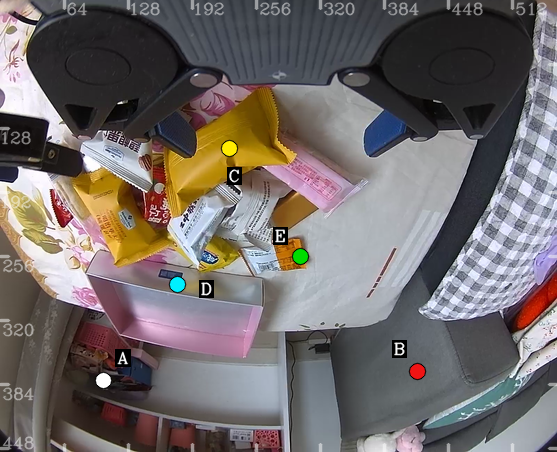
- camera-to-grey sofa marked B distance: 418 millimetres
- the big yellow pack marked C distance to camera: 180 millimetres
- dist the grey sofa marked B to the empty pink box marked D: 497 millimetres
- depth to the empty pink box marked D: 303 millimetres
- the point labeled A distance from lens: 744 millimetres
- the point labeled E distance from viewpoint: 315 millimetres
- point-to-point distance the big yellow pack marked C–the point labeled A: 1189 millimetres
